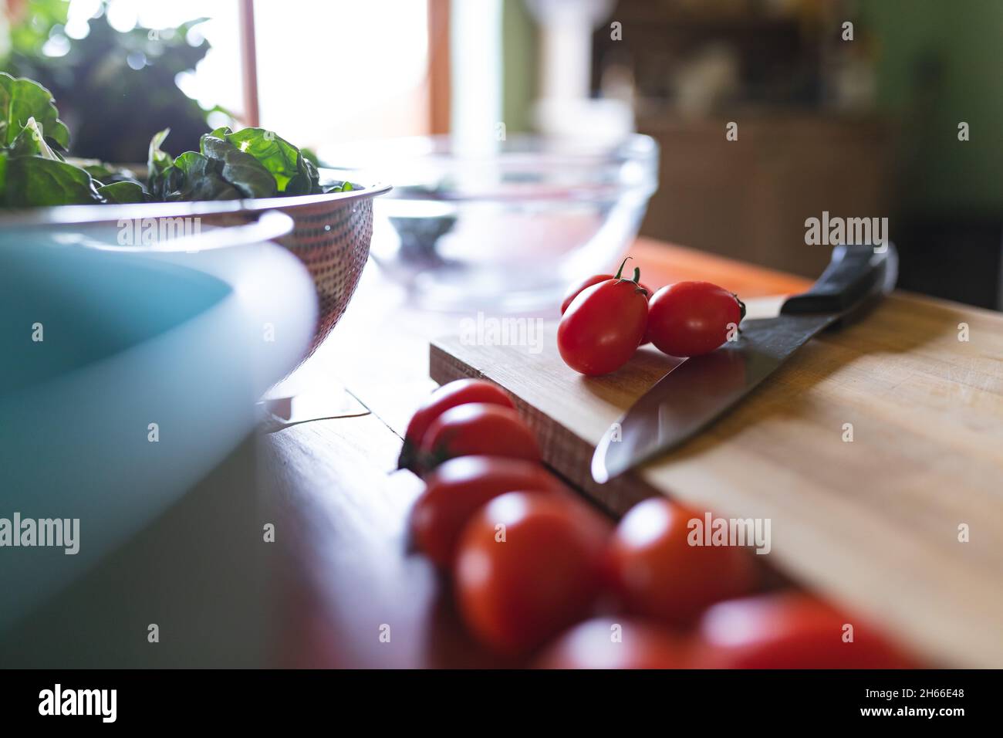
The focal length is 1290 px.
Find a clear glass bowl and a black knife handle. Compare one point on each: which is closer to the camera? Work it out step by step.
Clear glass bowl: pixel (501, 216), depth ~ 98.7 cm
Black knife handle: pixel (849, 282), depth ~ 82.8 cm
Compare the depths: 82.8 < 98.7
Closer: black knife handle
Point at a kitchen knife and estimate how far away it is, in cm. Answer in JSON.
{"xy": [742, 360], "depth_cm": 71.6}
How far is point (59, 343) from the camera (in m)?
0.59
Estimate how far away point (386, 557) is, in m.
0.58
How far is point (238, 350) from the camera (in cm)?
63.6
